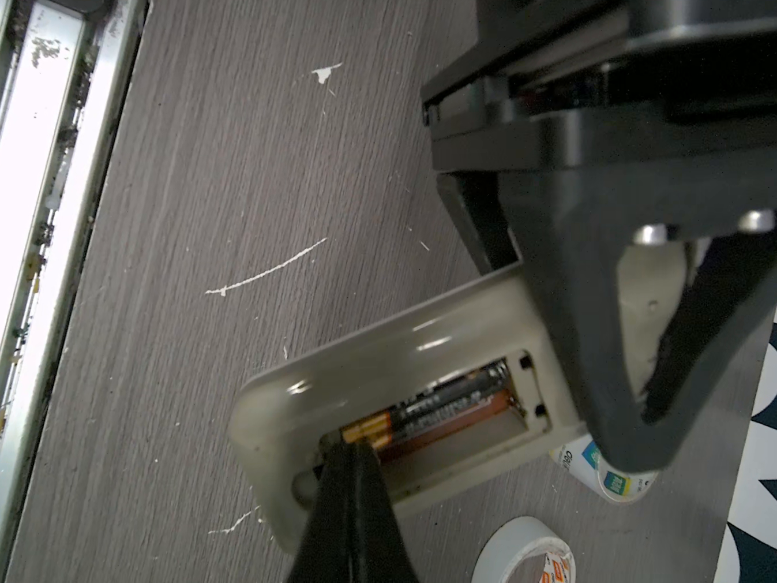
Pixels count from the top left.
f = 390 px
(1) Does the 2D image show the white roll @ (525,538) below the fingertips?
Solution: yes
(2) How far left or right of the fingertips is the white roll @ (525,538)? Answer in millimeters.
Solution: right 145mm
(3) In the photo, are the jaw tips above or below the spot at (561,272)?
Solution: below
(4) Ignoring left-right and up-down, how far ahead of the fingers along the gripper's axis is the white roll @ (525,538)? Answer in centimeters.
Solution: 11.7cm
